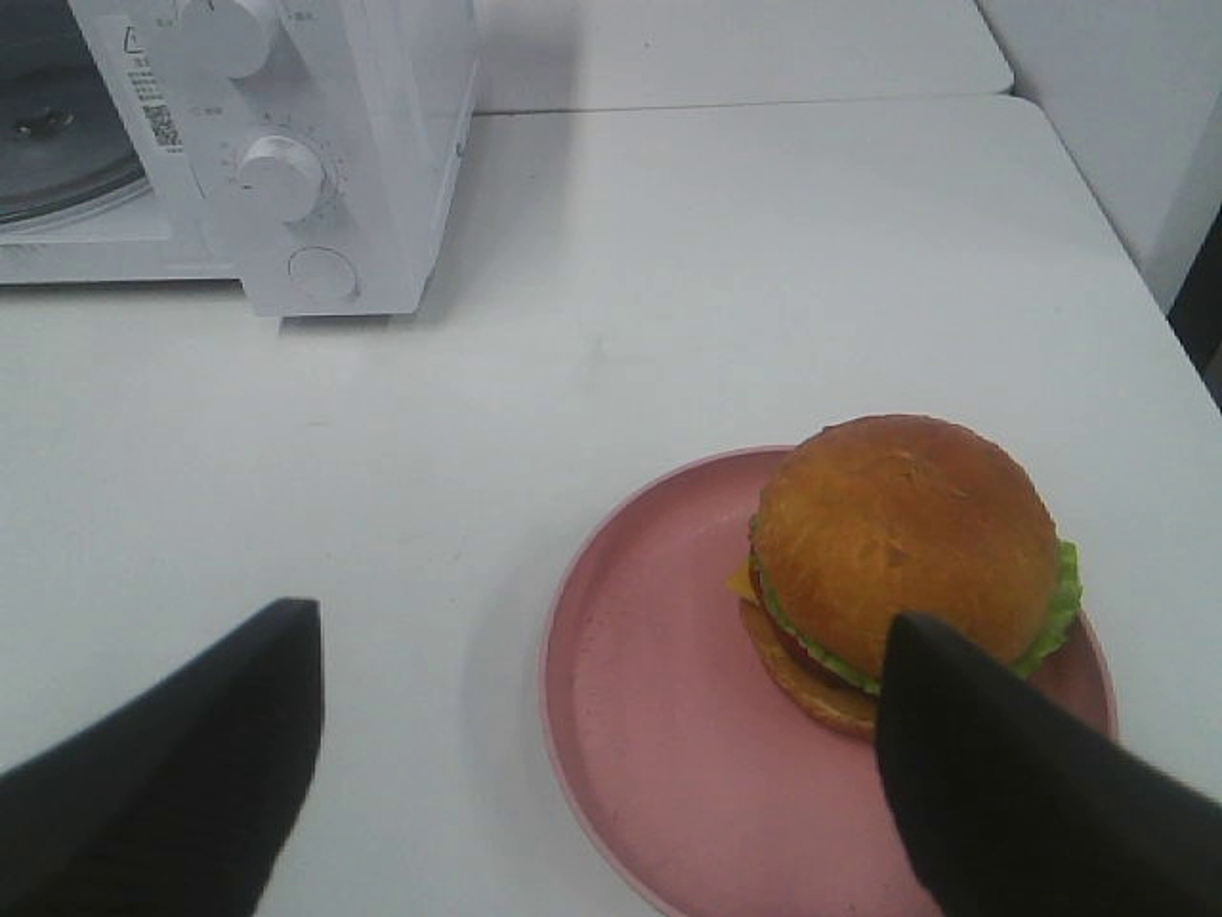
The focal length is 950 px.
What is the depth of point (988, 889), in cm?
9.5
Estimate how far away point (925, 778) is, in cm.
10.8
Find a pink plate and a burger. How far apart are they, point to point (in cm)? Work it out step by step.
Pink plate: pixel (650, 765), depth ~ 34.6 cm
Burger: pixel (902, 574), depth ~ 29.5 cm
Difference in the image plane ~ 10.8 cm
Depth difference = 34.6 - 29.5 = 5.1 cm
Straight-line distance = sqrt(difference in the image plane**2 + depth difference**2) = sqrt(10.8**2 + 5.1**2) = 11.9 cm
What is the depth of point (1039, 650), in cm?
31.5
